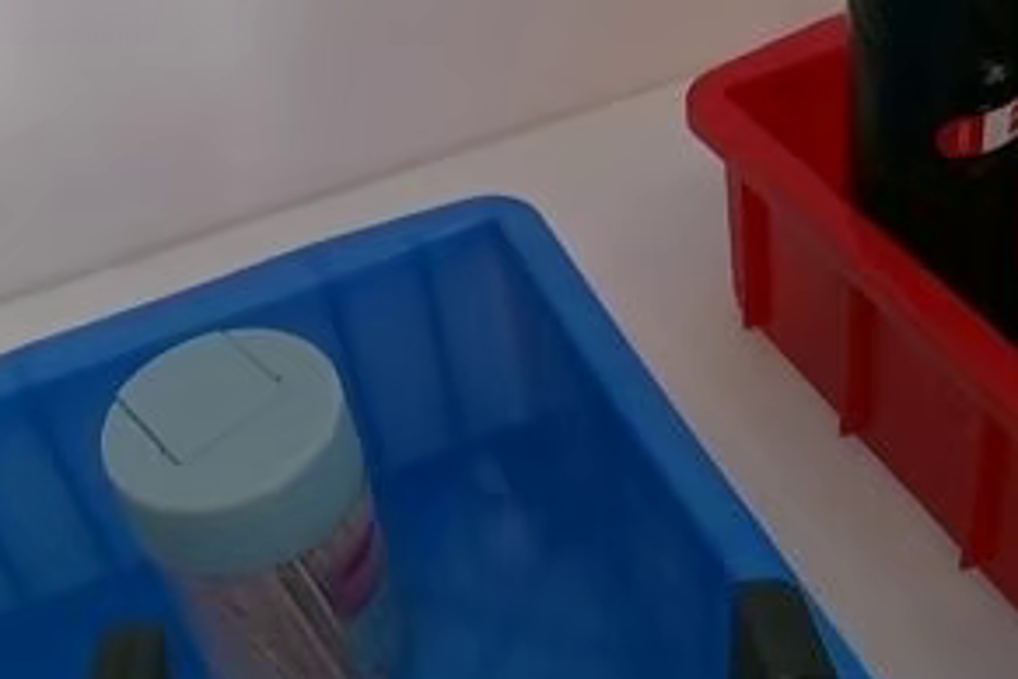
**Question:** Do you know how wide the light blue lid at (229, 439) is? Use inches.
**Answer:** 1.8

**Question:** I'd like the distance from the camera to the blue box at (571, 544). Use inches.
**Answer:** 12.9

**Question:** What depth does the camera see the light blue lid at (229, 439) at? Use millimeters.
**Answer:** 262

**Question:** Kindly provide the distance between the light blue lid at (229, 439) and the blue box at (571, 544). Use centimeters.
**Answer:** 10.6

